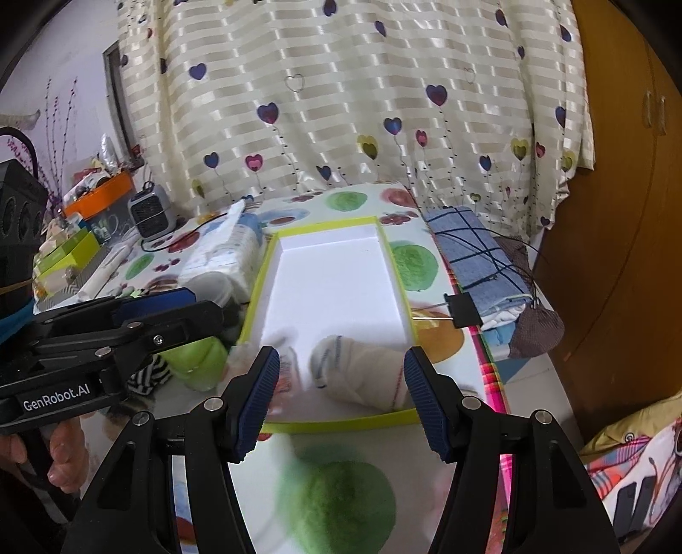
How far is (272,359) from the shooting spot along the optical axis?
0.362ft

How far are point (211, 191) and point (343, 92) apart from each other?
1.501 ft

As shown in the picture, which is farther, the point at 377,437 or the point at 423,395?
the point at 377,437

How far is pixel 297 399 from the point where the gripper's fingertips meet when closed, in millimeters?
99

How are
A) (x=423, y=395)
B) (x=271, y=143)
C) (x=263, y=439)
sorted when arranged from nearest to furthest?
(x=423, y=395)
(x=263, y=439)
(x=271, y=143)

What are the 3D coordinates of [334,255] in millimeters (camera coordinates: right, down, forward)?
(-6, -43, 361)

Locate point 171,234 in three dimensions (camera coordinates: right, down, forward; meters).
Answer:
(-0.427, -0.130, 0.559)

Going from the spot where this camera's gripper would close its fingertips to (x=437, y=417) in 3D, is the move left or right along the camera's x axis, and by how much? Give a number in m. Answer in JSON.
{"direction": "right", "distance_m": 0.031}

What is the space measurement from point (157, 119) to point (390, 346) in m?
0.778

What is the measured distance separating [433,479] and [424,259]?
0.850 ft

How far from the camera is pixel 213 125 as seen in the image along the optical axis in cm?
54.9

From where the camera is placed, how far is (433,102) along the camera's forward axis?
1.777ft

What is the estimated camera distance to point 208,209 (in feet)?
2.302

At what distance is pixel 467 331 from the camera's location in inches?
9.21

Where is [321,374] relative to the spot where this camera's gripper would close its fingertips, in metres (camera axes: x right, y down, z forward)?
(-0.014, 0.027, 0.052)

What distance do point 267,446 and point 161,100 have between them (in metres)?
0.807

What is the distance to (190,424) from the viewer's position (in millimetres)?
63

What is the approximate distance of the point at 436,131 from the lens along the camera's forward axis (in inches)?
23.51

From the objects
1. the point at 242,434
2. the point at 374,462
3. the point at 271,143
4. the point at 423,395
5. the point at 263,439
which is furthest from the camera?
the point at 271,143

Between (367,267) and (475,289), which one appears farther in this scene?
(475,289)

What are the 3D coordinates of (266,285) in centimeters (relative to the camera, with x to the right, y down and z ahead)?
(-8.7, 0.0, 30.6)

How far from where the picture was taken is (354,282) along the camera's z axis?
12.24 inches

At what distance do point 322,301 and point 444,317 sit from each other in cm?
13.4

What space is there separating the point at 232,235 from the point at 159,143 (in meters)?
0.559

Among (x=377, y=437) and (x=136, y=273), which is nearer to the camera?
(x=377, y=437)

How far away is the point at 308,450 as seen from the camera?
17.1 cm

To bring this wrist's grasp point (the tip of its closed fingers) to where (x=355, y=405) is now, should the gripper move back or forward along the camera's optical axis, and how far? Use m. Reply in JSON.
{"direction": "forward", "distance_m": 0.062}
